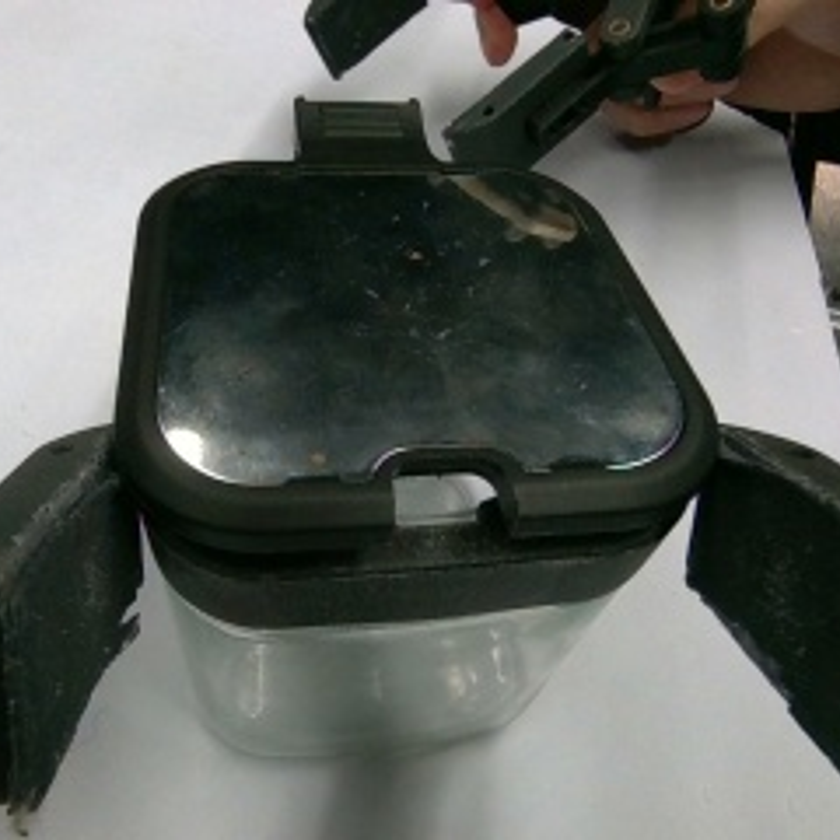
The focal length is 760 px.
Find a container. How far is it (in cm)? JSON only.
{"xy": [418, 421], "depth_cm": 8.9}
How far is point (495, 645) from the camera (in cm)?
11.9
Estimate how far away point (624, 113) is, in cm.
27.9
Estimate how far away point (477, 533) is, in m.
0.091
